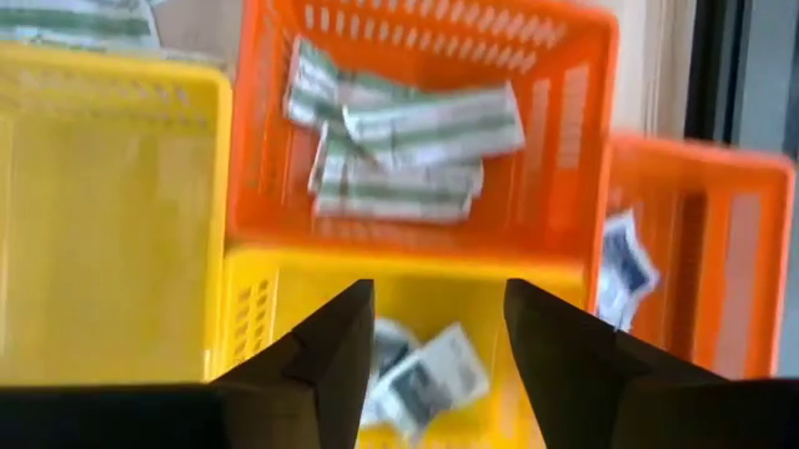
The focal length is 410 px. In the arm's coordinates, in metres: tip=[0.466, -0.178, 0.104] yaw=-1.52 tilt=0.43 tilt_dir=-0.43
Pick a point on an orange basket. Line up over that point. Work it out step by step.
Orange basket: pixel (568, 150)
Going straight down, the gripper lands at: (407, 274)
Gap right in the image ≈ 0.080 m
Gap up in the image ≈ 0.055 m
Image right, in the arm's axes = (cos(yaw), sin(yaw)) = (cos(-1.52), sin(-1.52)) = (0.051, -0.999)
Image up, in the arm's axes = (-sin(yaw), cos(yaw)) = (0.999, 0.051)
Move = gap right × image right + gap up × image up = 0.080 × (0.051, -0.999) + 0.055 × (0.999, 0.051) = (0.059, -0.077) m
Target = tip + move = (0.466, -0.178) + (0.059, -0.077) = (0.525, -0.255) m
Length of the move = √(0.059² + (-0.077)²) = 0.097 m
Lined up before moving (within 0.02 m)? 0.097 ≥ 0.02, so no
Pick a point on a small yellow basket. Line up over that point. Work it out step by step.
Small yellow basket: pixel (264, 317)
Going straight down, the gripper lands at: (407, 274)
Gap right in the image ≈ -0.060 m
Gap up in the image ≈ -0.024 m
Image right, in the arm's axes = (cos(yaw), sin(yaw)) = (cos(-1.52), sin(-1.52)) = (0.051, -0.999)
Image up, in the arm's axes = (-sin(yaw), cos(yaw)) = (0.999, 0.051)
Move = gap right × image right + gap up × image up = -0.060 × (0.051, -0.999) + (-0.024) × (0.999, 0.051) = (-0.027, 0.059) m
Target = tip + move = (0.466, -0.178) + (-0.027, 0.059) = (0.439, -0.119) m
Length of the move = √((-0.027)² + 0.059²) = 0.065 m
Lined up before moving (within 0.02 m)? 0.065 ≥ 0.02, so no
